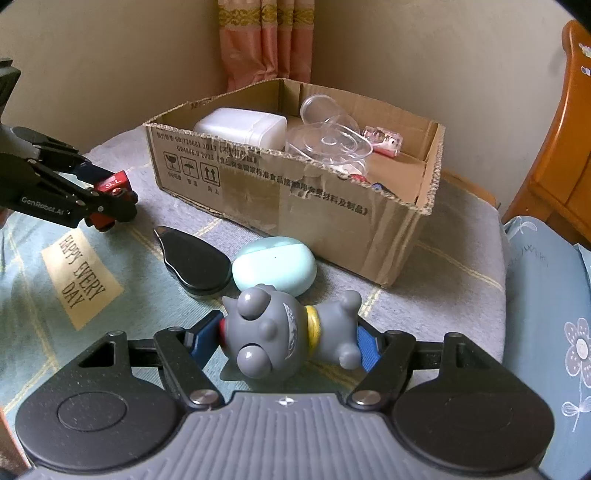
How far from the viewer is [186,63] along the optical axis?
1.842 feet

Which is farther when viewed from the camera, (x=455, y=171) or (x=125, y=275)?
(x=455, y=171)

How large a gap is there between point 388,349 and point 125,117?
70.6 centimetres

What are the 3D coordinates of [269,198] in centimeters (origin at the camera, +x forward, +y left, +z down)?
(19.7, 1.2, -4.0)

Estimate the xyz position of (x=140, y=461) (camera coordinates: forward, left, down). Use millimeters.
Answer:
(33, 26, 37)

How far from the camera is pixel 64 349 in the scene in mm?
145

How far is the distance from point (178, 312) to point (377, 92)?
876mm

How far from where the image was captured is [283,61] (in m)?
0.591

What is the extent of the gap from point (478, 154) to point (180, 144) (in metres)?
0.849

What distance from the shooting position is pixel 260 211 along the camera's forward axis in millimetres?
211

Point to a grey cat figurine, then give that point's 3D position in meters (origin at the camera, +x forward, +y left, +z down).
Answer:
[284, 334], at (0.110, 0.000, 0.033)

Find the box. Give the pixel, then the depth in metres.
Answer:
[296,199], 0.186 metres

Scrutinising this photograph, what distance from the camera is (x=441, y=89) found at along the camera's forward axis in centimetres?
61.3

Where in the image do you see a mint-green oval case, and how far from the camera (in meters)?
[275,266], 0.184 meters

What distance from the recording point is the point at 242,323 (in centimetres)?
11.4

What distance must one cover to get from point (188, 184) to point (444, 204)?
0.287 m

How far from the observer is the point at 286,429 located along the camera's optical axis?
47 mm

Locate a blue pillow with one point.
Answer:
(547,332)

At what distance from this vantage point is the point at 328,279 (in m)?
0.206

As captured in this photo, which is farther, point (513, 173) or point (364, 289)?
point (513, 173)

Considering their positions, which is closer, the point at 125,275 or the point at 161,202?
the point at 125,275
